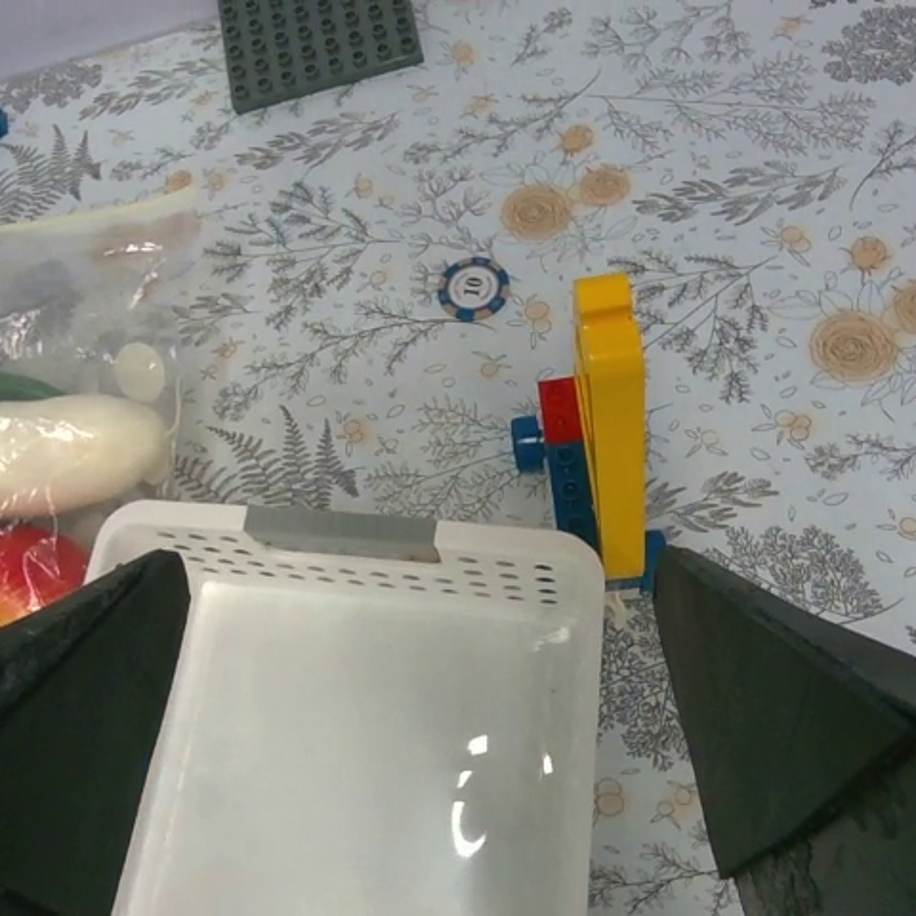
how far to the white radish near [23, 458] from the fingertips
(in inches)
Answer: 11.4
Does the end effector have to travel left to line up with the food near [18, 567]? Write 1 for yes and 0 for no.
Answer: 1
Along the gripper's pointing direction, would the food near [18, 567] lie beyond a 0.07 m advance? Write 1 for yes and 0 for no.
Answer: 1
